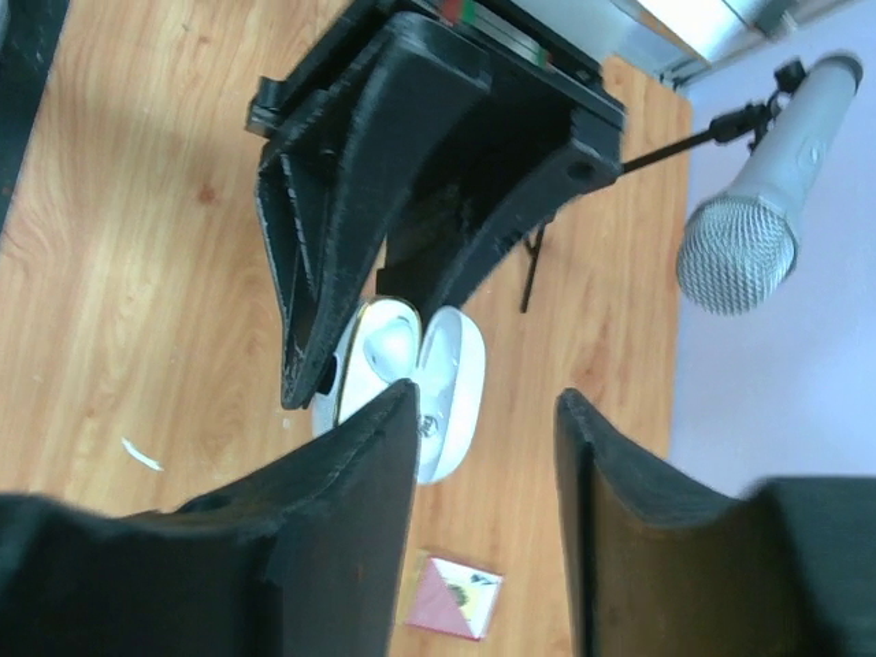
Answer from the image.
Operator: What distance lies between the charging case located at x=388, y=352 and the tips of the gripper? A rough figure will do. Reply in plain English.
Robot: From the end effector fingertips to the charging case located at x=388, y=352 it is 4 centimeters.
Operator: Looking at this frame, how far are the fingertips from the microphone? A rough figure will do. Reply in plain English.
Robot: The Euclidean distance from the gripper fingertips to the microphone is 14 centimeters.
